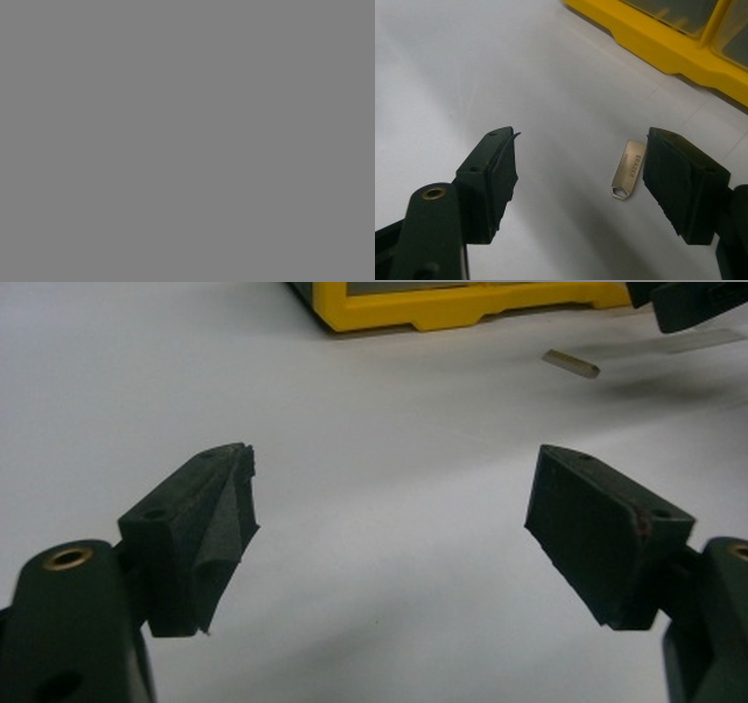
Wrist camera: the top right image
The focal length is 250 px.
depth of the small flat metal tag at (628, 169) ... 152 mm.
camera depth of the point at (676, 154) ... 84 mm.
point-to-point distance the small flat metal tag at (628, 169)–the point at (642, 37) ... 95 mm.
